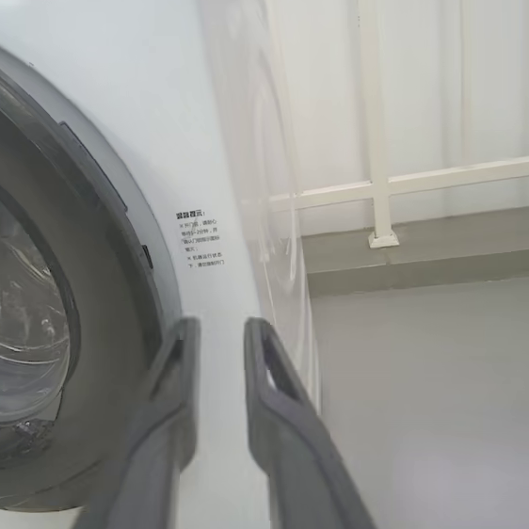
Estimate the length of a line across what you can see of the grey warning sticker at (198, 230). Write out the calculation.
Real size ≈ 4.6 cm
Edge pixels: (195, 209), (205, 267)
Size in the image = √((205 − 195)² + (267 − 209)²) = 59 px
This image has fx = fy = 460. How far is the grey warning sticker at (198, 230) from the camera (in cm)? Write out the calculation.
Distance from the camera = focal length × real size / size in the image = 460 × 4.6 / 59 = 35.9 cm
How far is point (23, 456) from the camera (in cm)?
44.2
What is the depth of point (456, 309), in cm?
99.1
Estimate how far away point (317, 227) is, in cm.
124.6
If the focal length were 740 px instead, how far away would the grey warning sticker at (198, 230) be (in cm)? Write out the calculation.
Distance from the camera = focal length × real size / size in the image = 740 × 4.6 / 59 = 57.7 cm
